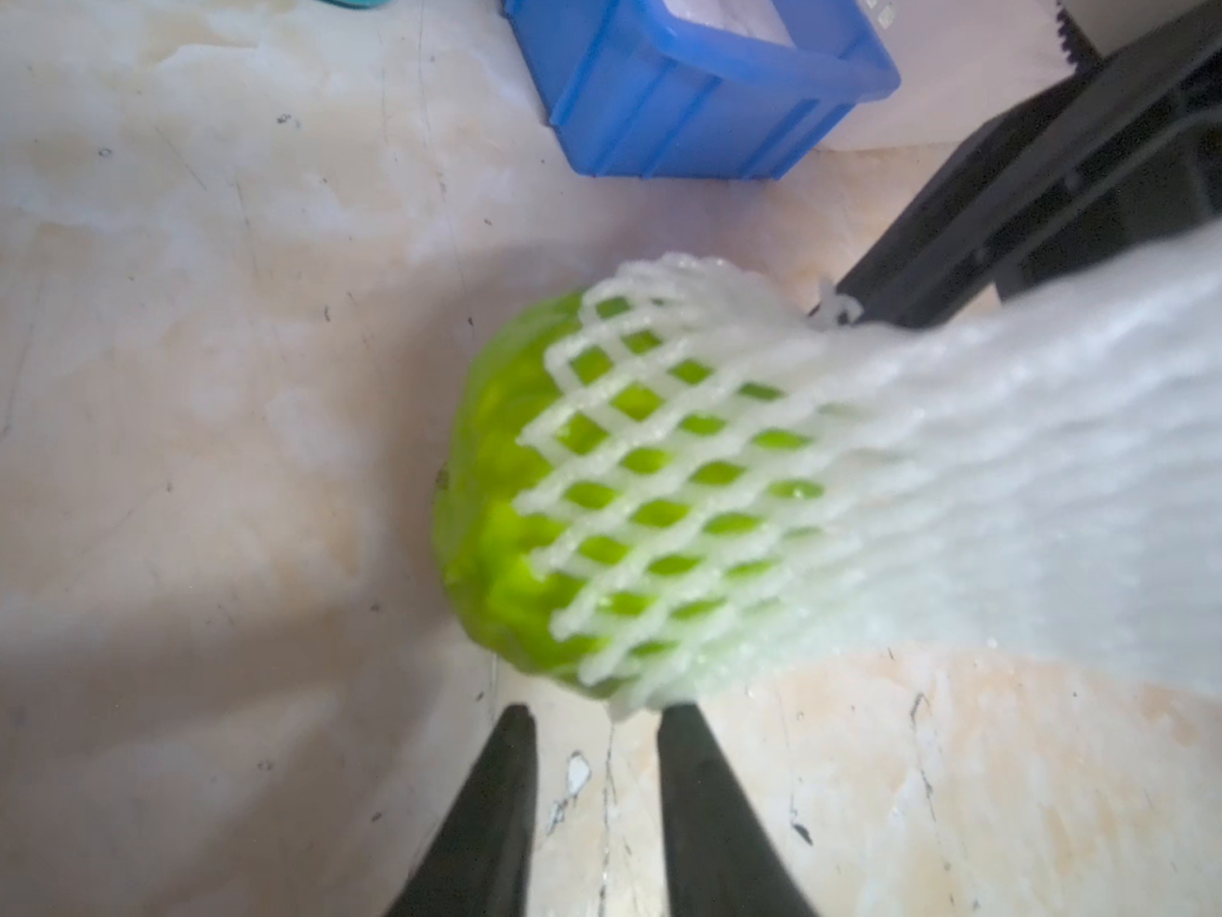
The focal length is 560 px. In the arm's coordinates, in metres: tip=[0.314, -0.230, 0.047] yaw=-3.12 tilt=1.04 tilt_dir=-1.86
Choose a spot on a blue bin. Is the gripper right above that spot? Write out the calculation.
Blue bin: pixel (671, 97)
Going straight down, the gripper lands at: (596, 730)
Offset right in the image ≈ 0.022 m
Offset up in the image ≈ 0.165 m
Image right, in the arm's axes = (cos(yaw), sin(yaw)) = (cos(-3.12), sin(-3.12)) = (-1.000, -0.022)
Image up, in the arm's axes = (-sin(yaw), cos(yaw)) = (0.022, -1.000)
Move = offset right · image right + offset up · image up = 0.022 · (-1.000, -0.022) + 0.165 · (0.022, -1.000) = (-0.018, -0.165) m
New position = tip + move = (0.314, -0.230) + (-0.018, -0.165) = (0.296, -0.395) m
Length of the move = √((-0.018)² + (-0.165)²) = 0.166 m
Lined up (within 0.02 m)? 0.166 ≥ 0.02, so no
